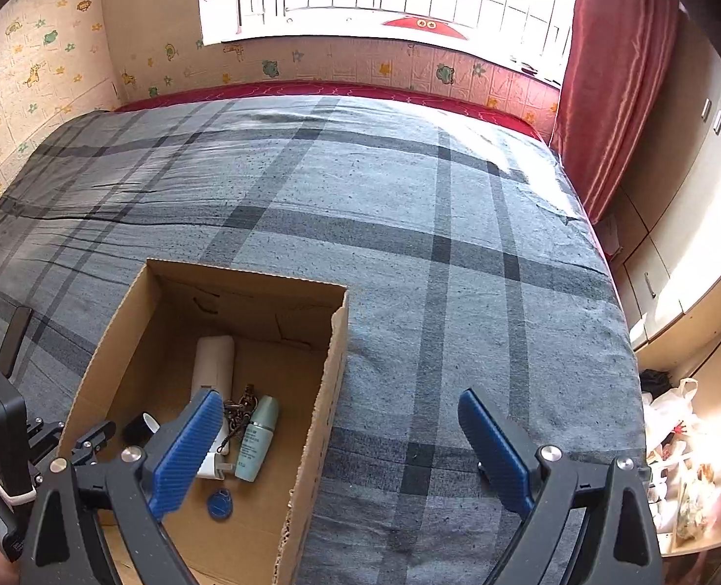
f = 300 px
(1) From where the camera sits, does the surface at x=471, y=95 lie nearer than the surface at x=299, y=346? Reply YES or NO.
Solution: NO.
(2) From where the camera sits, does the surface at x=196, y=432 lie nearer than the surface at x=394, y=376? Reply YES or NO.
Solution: YES.
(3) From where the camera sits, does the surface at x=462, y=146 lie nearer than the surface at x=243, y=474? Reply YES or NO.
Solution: NO.
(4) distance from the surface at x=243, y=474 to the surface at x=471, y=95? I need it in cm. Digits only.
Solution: 131.0
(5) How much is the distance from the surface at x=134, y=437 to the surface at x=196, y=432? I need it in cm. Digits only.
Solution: 23.8
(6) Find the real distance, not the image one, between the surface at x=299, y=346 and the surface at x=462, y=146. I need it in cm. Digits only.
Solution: 59.4
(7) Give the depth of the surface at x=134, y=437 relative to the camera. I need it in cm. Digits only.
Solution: 21.5
